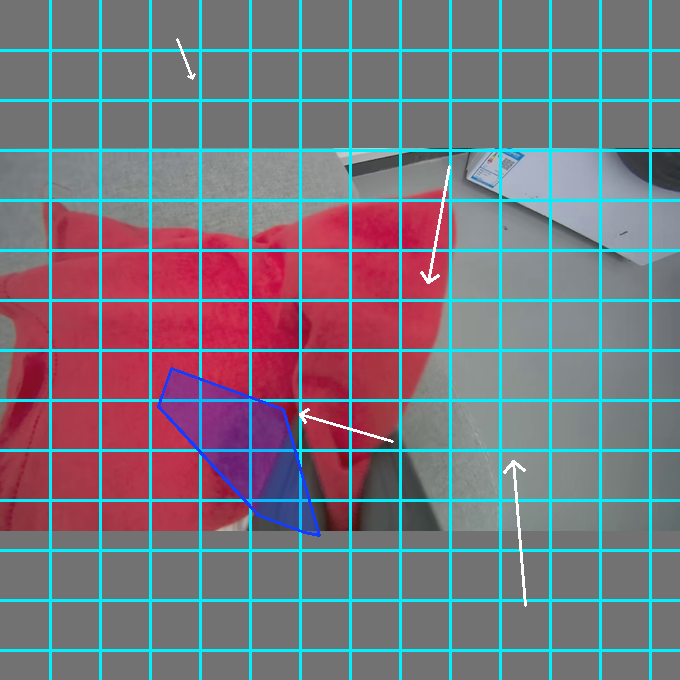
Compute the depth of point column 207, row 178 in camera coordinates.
In this image, the depth of point column 207, row 178 is roughly 0.180 m.
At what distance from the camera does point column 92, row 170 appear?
Point column 92, row 170 appears at a camera distance of 0.163 m.
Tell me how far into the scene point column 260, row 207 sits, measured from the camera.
Point column 260, row 207 is at a depth of 0.182 m.
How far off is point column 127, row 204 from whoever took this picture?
From the look of it, point column 127, row 204 is 0.161 m from the camera.
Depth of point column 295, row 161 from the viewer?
Point column 295, row 161 is at a depth of 0.204 m.
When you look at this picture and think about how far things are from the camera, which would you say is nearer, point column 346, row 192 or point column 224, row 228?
Comparing how far point column 346, row 192 and point column 224, row 228 are from the camera, the nearer is point column 224, row 228.
